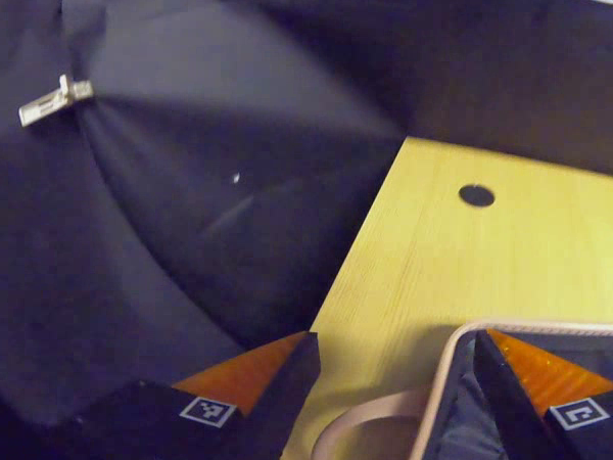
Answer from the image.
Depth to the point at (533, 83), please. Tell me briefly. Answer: Looks like 30.2cm.
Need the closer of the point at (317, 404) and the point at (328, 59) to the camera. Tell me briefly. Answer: The point at (317, 404), by the look of it.
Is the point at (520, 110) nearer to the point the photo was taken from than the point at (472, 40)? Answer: Nope.
